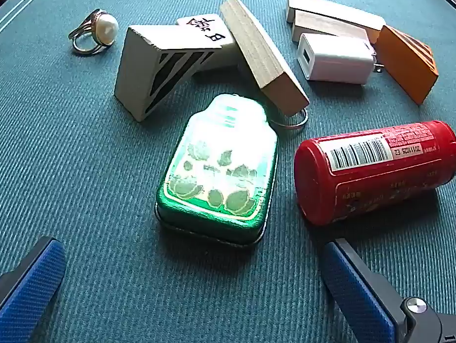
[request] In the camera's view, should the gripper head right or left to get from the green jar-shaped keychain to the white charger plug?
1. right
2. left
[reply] 1.
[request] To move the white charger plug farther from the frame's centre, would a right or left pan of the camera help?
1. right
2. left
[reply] 2.
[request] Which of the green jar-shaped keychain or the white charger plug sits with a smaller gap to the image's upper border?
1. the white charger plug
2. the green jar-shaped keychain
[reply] 1.
